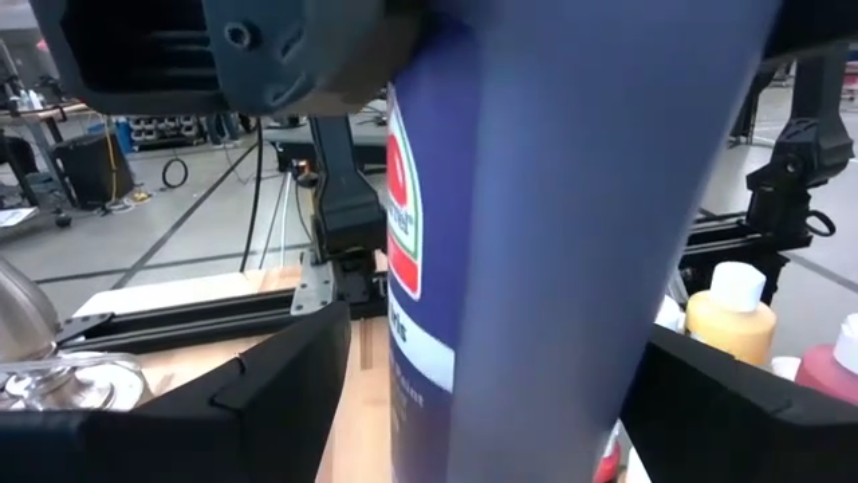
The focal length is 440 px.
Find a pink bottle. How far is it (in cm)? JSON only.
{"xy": [826, 374], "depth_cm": 22.4}
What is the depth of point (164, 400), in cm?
6.1
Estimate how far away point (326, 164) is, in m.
0.47
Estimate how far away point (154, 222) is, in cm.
330.5
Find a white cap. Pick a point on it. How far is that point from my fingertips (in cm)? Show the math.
Where the fingertips would meet: pixel (473, 321), depth ≈ 11.0 cm
White cap: pixel (738, 286), depth ≈ 26.7 cm
Forward = object depth - fingertip depth = 26.7 - 11.0 = 15.7 cm
Right of the fingertips ≈ 18.0 cm
Down from the fingertips ≈ 0.6 cm
Total distance = √(forward² + right² + down²) = √(15.7² + 18.0² + 0.6²) = 23.9 cm
